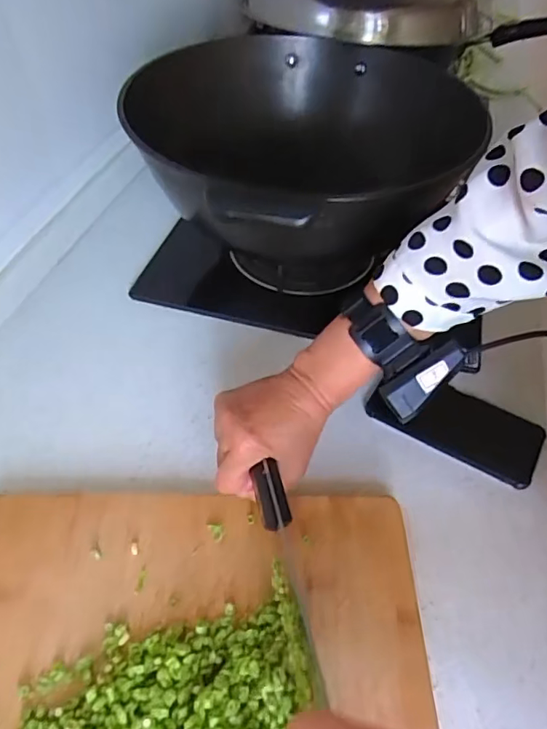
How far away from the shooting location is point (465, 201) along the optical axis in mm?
349

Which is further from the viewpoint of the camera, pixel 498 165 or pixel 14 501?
pixel 14 501

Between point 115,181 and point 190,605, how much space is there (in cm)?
58.5

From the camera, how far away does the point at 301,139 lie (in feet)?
2.404

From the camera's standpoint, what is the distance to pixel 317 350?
16.46 inches

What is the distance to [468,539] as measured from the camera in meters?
0.445

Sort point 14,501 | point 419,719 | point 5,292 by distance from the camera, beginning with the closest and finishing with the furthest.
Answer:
point 419,719, point 14,501, point 5,292

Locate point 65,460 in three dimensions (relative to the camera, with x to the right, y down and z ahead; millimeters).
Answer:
(-190, 88, 491)

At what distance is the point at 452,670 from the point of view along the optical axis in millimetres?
379

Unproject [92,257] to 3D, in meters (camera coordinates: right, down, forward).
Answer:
(-0.227, -0.135, 0.675)

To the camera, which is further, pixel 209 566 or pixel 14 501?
pixel 14 501

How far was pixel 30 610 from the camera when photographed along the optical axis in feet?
1.254

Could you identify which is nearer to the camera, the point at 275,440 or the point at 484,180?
the point at 484,180

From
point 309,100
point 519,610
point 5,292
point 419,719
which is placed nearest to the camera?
point 419,719

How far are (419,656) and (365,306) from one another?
25.2cm

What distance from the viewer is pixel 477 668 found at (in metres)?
0.381

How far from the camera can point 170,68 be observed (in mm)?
623

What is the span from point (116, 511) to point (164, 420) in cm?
11.4

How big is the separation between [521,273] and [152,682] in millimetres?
360

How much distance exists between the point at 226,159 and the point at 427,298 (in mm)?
485

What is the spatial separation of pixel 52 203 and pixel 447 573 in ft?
2.007

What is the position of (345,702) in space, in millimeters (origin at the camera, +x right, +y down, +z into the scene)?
(48, 223, 346)

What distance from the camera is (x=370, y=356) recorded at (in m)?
0.400
